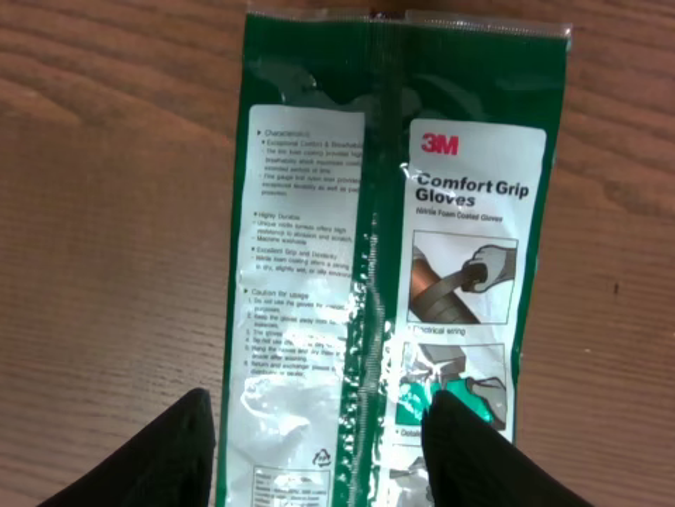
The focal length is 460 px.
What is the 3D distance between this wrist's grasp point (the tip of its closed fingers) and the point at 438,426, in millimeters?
26

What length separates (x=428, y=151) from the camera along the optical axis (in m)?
0.192

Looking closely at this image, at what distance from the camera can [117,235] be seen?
0.202m

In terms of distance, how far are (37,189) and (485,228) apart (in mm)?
200

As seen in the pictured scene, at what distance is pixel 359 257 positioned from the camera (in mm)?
193

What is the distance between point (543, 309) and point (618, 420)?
66 millimetres

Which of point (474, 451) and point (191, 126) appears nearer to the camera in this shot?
point (474, 451)

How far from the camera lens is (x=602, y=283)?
21.7 centimetres

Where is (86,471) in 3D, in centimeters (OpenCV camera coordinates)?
(-11.9, 10.3, 20.9)

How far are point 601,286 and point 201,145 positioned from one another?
7.67 inches

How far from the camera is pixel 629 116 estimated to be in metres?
0.212

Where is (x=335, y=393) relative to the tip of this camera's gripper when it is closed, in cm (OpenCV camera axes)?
(0.4, 2.7, 10.5)

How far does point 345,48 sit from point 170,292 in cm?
13.2

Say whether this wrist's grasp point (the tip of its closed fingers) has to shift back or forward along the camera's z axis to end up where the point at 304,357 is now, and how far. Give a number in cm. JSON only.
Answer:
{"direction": "forward", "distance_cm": 10.4}

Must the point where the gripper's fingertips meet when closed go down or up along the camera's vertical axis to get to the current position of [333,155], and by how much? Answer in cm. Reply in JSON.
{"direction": "up", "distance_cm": 7.5}

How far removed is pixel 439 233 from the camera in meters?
0.195

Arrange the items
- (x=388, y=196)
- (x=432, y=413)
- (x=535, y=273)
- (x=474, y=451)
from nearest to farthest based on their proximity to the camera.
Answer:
(x=474, y=451), (x=432, y=413), (x=388, y=196), (x=535, y=273)

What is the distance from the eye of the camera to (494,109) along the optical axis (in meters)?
0.195

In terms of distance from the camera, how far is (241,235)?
0.197 meters

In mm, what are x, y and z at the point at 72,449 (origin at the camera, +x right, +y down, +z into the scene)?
(-125, 93, 208)

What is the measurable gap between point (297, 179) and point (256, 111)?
3.5 cm

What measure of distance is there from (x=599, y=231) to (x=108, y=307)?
22.9 centimetres

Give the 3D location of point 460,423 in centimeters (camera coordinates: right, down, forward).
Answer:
(2.1, 2.8, 7.7)

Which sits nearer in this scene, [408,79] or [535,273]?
[408,79]

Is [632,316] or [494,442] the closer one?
[494,442]

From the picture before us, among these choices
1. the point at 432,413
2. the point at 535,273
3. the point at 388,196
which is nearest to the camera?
the point at 432,413

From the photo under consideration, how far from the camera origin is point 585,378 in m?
0.220
